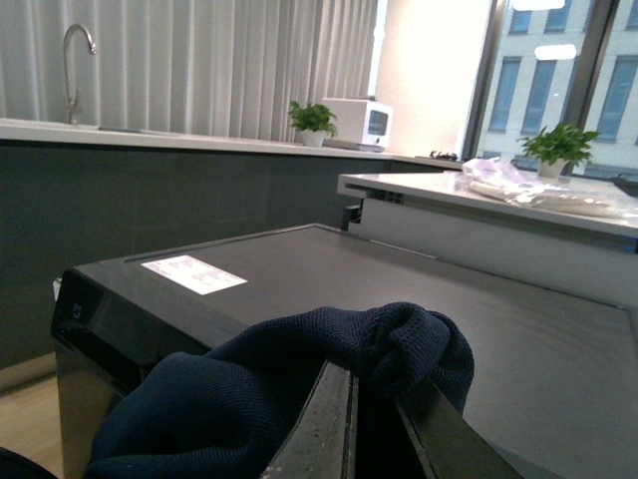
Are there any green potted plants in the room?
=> Yes, there are green plants in white pots on the counters.
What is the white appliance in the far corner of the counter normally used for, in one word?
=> Heating
Estimate depth: the white label at (194,272). [cm] A rough figure will do. Format: JSON
=> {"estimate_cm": 53}
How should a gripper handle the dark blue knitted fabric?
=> Pinch a fold firmly and lift gently.
What's the additional depth of point (472,307) compared with the clothes at (299,364)? [cm] A rough figure will do. Format: JSON
=> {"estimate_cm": 45}
How much distance lies between the white label at (194,272) and the clothes at (299,364), point to point? [cm] A rough figure will do. Format: JSON
=> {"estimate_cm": 46}
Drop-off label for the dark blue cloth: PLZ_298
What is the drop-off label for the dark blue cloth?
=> The drop-off label for the dark blue cloth is PLZ_298.
Could you check which is nearer to the camera, point (395,183) or point (550,304)? Format: JSON
=> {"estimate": "point (550,304)"}
